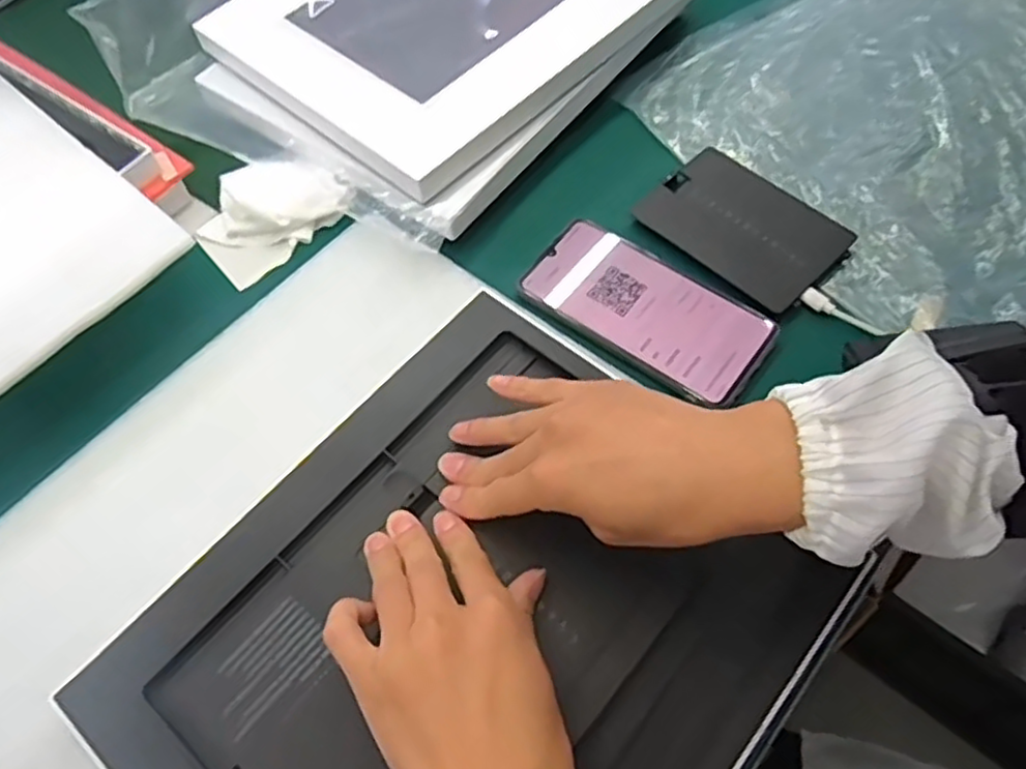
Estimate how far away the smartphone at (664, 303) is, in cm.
44.1
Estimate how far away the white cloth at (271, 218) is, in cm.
48.3
